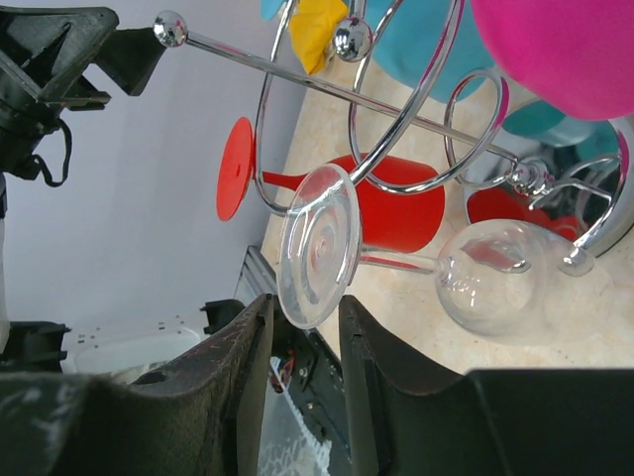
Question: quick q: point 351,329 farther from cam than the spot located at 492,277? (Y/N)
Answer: N

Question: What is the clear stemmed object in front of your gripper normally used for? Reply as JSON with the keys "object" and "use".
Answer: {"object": "wine glass", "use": "drinking wine"}

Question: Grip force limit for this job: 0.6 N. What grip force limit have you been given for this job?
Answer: 0.6 N

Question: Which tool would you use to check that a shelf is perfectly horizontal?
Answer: A spirit level

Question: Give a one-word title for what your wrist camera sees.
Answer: Glassware

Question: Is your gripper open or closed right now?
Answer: The gripper is open, with a gap between its two black fingers.

